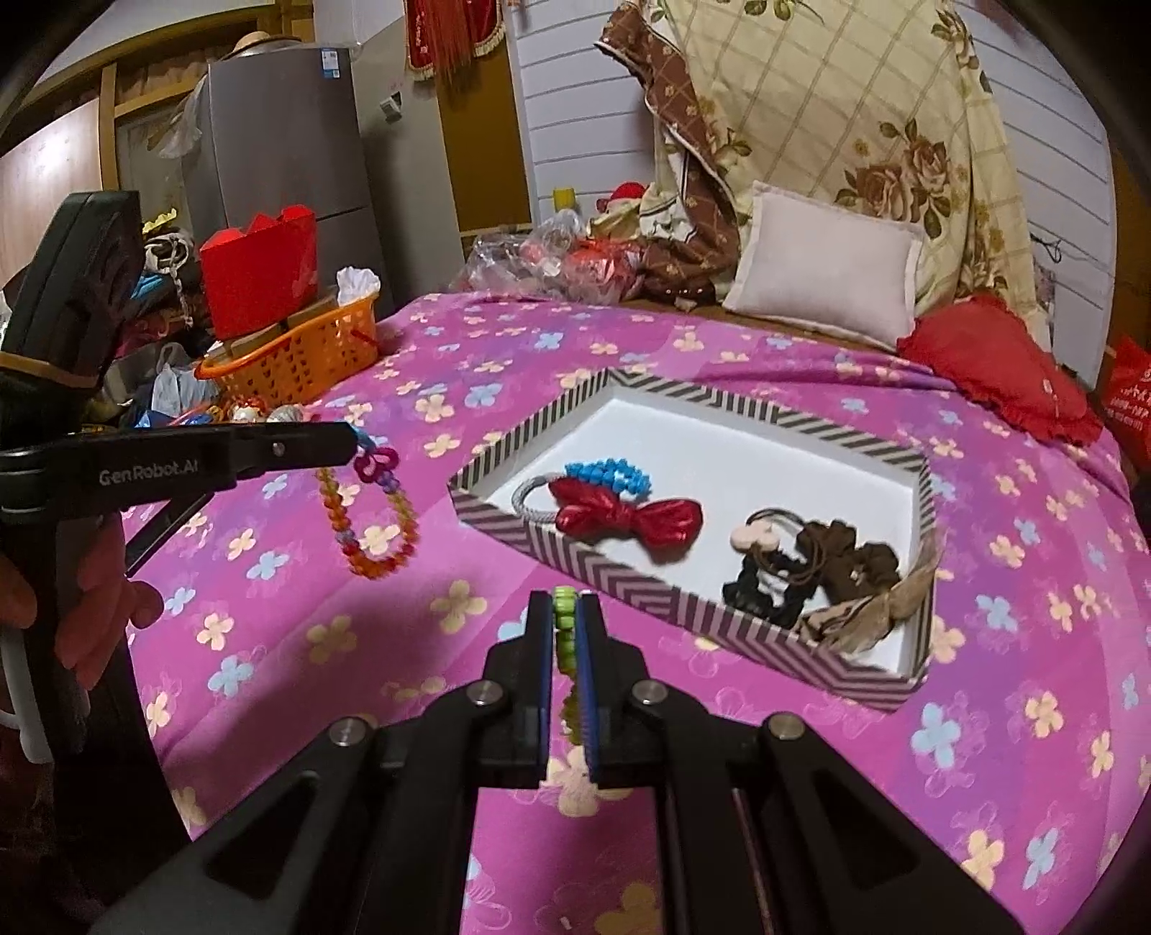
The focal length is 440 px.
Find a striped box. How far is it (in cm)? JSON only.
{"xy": [745, 634], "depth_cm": 20.3}
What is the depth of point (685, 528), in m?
0.280
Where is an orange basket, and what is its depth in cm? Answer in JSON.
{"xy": [321, 352], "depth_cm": 59.4}
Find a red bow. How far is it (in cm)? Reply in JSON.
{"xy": [589, 508], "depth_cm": 29.7}
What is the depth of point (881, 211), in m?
0.627
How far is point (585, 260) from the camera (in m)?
0.907
